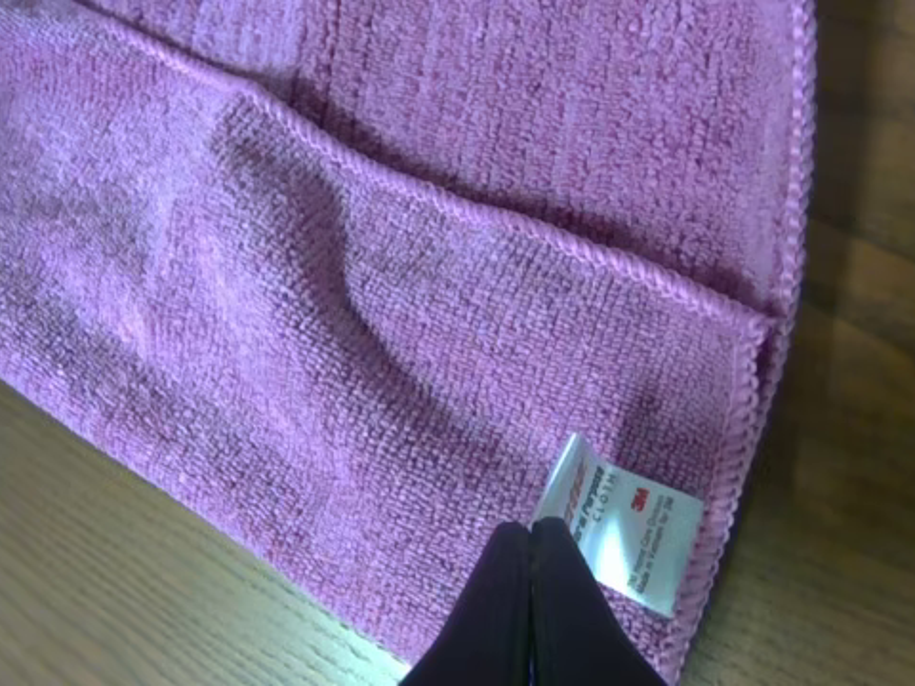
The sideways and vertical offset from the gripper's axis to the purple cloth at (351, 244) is 37 millimeters to the left and 34 millimeters up.
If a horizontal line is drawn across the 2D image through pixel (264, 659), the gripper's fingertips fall above it.
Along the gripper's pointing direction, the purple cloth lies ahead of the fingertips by 58 millimeters.
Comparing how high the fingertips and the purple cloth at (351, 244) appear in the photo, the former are lower.
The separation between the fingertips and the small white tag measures 26 millimeters.
